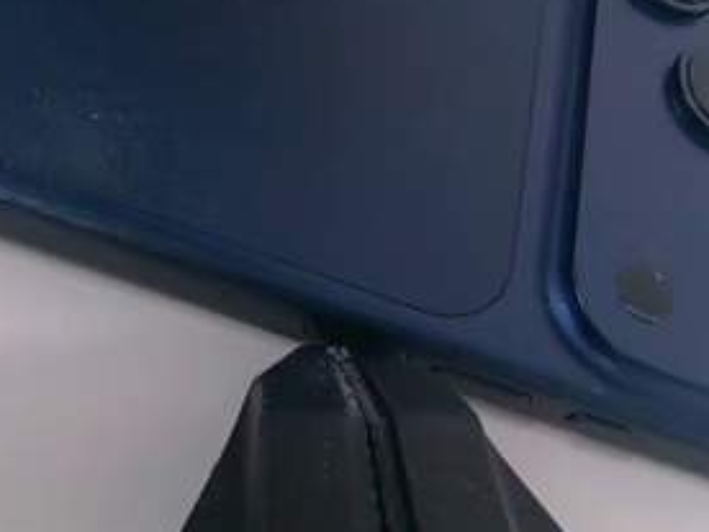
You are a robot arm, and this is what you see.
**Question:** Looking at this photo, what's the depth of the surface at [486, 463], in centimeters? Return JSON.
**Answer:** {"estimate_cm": 7.2}

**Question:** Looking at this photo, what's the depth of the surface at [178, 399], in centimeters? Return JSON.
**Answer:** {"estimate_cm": 9.6}

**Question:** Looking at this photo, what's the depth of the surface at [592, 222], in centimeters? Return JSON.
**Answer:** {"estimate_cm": 11.1}

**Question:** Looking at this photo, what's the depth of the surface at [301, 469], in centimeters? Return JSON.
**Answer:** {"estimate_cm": 6.9}

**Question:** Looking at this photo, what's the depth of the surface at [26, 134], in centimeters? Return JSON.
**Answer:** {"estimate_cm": 9.3}

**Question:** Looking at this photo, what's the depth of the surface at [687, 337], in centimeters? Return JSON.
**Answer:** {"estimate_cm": 11.0}

